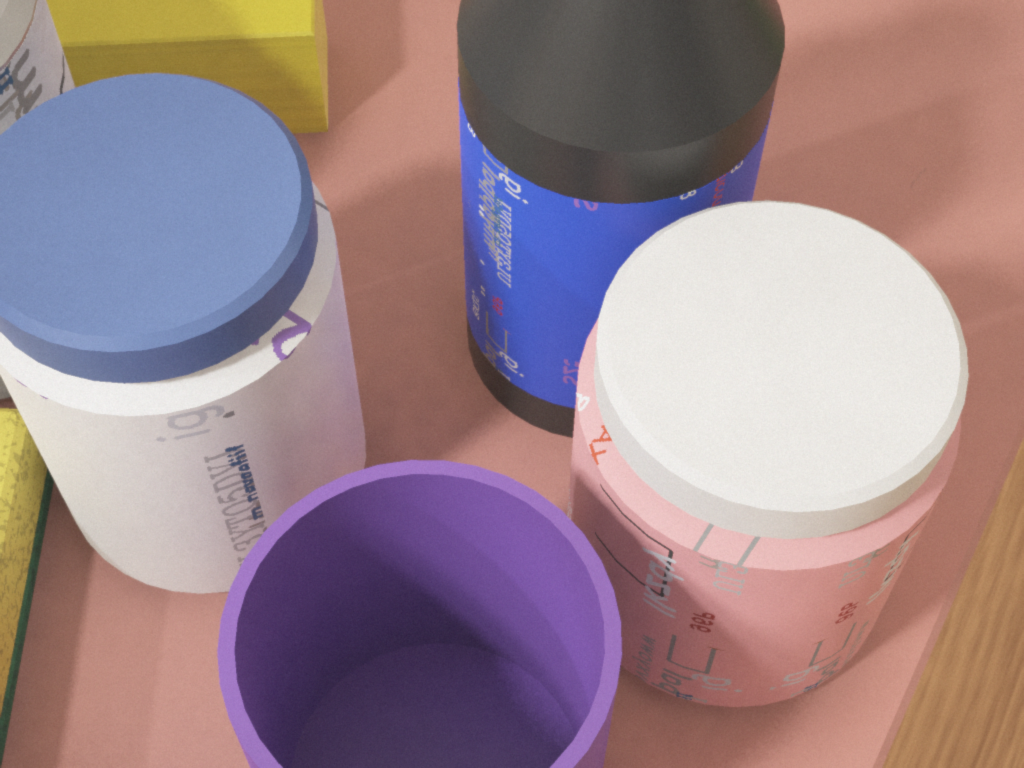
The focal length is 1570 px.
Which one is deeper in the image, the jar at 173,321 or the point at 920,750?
the point at 920,750

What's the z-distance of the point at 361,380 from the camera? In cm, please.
approximately 41.0 cm

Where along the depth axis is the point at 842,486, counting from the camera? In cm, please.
approximately 28.2 cm

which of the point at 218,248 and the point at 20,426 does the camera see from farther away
the point at 20,426

